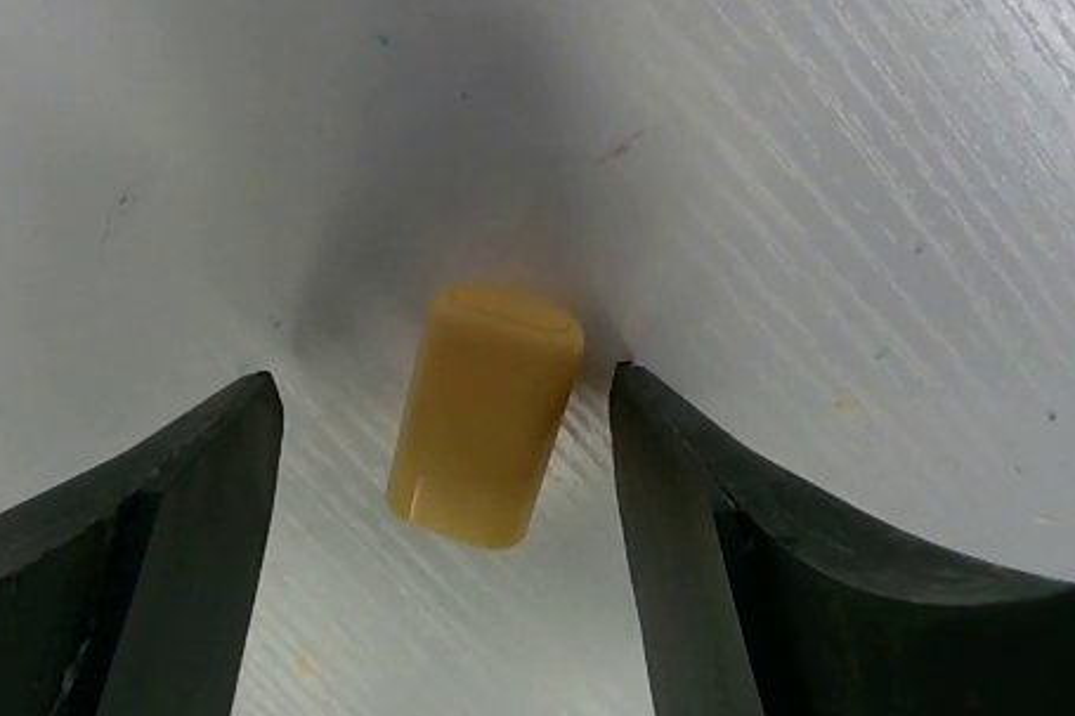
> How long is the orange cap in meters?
I'd say 0.041 m.
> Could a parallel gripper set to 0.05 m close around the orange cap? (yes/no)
yes
